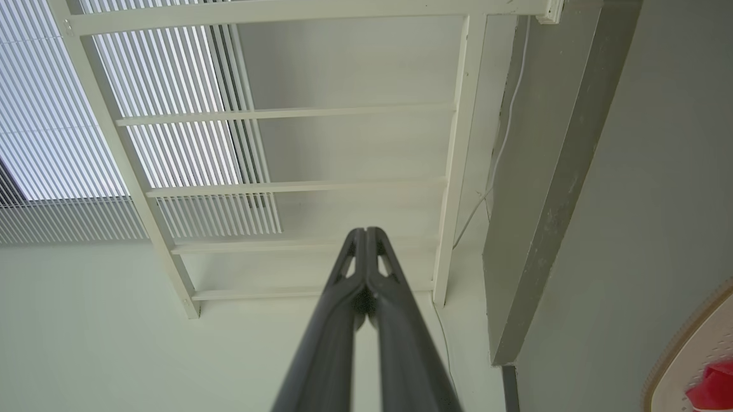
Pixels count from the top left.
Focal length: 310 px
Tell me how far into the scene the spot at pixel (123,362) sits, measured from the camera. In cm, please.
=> 99.8 cm
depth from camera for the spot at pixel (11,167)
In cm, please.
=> 100.8 cm
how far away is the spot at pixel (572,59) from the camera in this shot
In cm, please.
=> 59.6 cm
